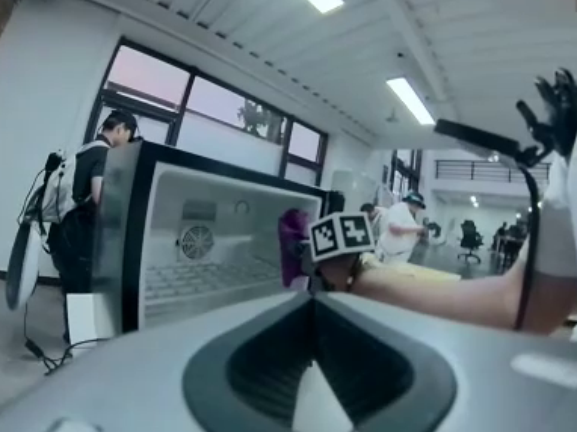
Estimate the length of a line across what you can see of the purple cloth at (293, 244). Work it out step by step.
Real size ≈ 14.4 cm
Edge pixels: (293, 209), (293, 280)
Size in pixels = 280 - 209 = 71 px
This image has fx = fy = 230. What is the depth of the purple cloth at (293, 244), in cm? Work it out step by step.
Distance from the camera = focal length · real size / size in pixels = 230 · 14.4 / 71 = 46.6 cm
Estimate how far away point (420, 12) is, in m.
1.35
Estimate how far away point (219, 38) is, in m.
2.09
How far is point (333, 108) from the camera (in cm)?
343.2
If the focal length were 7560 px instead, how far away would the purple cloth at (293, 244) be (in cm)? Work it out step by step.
Distance from the camera = focal length · real size / size in pixels = 7560 · 14.4 / 71 = 1533.3 cm
